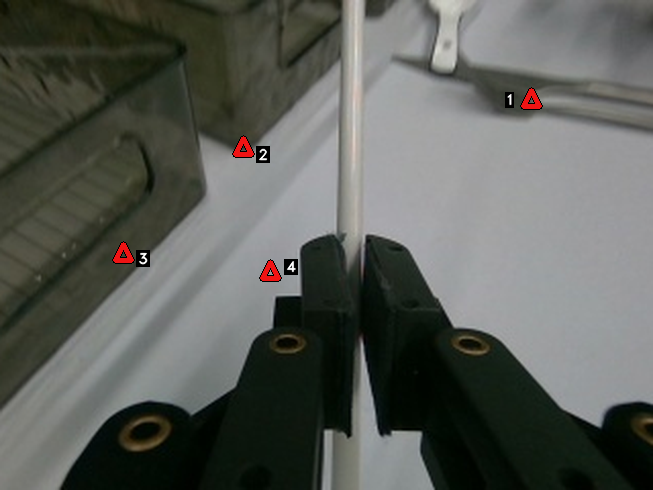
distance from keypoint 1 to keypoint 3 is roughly 25.9 centimetres
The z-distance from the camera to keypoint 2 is 24.0 centimetres.
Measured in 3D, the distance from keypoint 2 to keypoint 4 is 7.9 centimetres.
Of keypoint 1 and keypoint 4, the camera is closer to keypoint 4.
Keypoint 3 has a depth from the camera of 18.2 centimetres.
